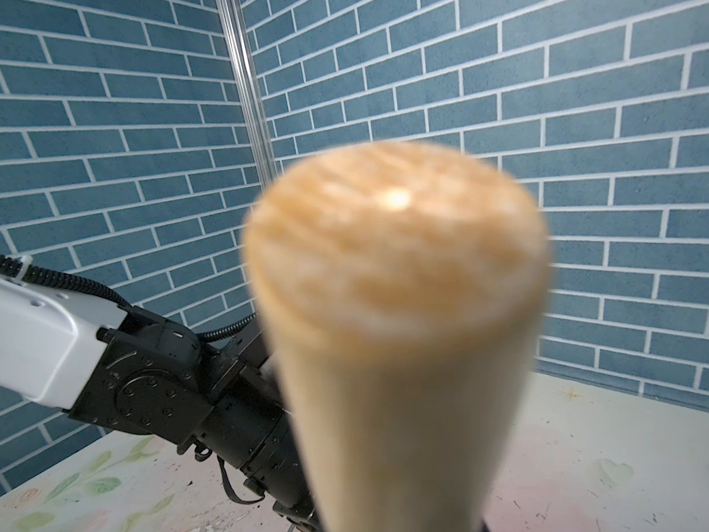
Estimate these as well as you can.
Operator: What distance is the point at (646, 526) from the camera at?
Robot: 307 millimetres
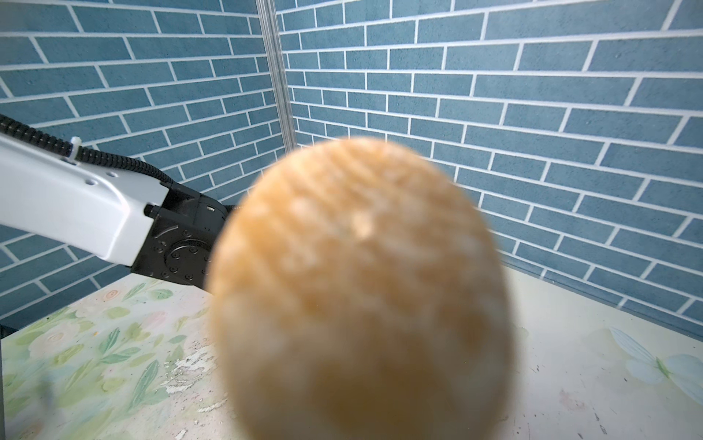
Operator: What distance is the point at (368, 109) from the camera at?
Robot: 638 millimetres
